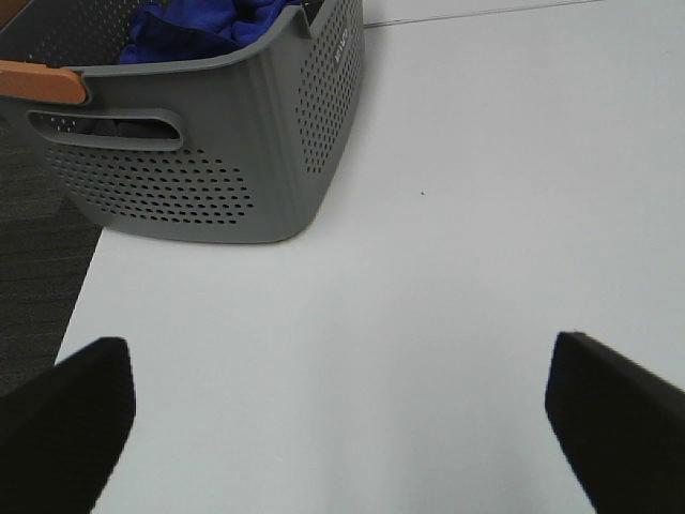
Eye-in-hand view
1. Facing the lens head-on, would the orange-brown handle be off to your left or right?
right
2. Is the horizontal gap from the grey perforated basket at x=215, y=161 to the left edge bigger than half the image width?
no
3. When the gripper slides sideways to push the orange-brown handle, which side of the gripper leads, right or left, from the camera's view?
left
